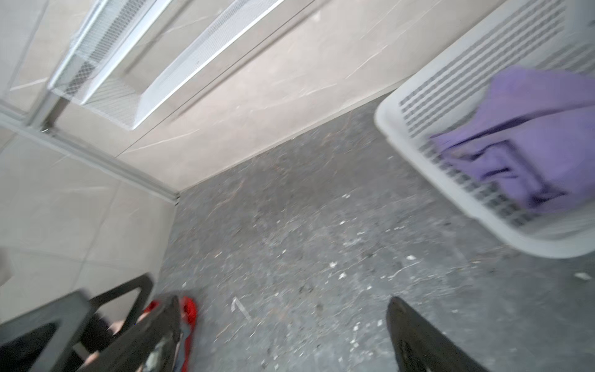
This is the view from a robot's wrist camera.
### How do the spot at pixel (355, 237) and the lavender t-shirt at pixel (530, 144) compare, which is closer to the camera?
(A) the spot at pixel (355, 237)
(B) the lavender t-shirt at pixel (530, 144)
B

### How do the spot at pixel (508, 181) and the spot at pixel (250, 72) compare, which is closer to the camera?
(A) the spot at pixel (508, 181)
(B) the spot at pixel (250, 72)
A

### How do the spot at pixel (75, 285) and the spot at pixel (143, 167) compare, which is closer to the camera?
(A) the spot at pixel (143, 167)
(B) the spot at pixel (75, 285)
B

